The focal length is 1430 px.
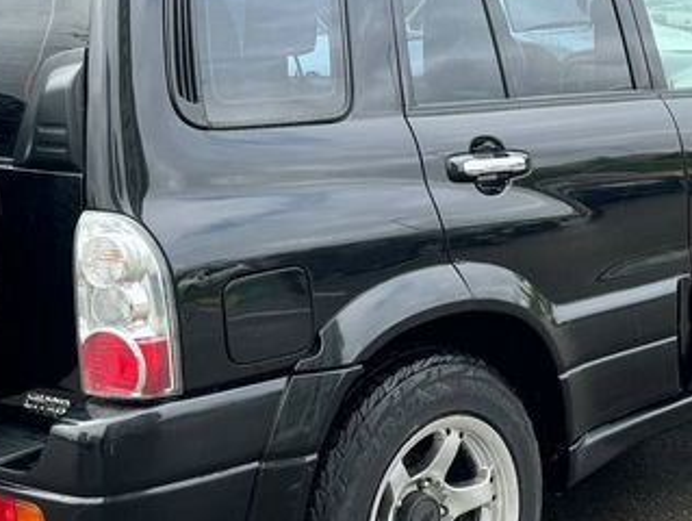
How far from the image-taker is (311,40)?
3037mm

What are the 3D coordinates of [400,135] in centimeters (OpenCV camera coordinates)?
(12, -27, 308)

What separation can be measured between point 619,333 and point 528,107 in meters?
0.61

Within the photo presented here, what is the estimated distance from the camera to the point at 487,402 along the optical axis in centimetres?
319

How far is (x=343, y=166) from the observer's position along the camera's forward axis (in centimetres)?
297

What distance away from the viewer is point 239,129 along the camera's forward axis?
287 cm

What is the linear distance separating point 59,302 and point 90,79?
0.44 m

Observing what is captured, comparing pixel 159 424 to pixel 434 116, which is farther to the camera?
pixel 434 116

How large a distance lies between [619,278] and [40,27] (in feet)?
4.97

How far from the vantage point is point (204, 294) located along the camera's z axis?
2728mm

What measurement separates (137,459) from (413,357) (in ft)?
2.37

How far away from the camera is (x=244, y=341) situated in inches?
110

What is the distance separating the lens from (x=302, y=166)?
2910 millimetres

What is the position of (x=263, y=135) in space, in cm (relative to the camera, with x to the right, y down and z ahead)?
(-17, -25, 289)

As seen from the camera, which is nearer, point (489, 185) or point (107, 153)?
point (107, 153)

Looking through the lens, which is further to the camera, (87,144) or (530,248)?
(530,248)

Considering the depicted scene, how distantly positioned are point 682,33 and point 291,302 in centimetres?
164

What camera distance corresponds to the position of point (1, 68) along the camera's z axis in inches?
118

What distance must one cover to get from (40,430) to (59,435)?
0.61 feet

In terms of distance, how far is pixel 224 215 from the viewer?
9.10 ft

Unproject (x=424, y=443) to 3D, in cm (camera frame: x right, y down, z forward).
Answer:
(18, 41, 323)
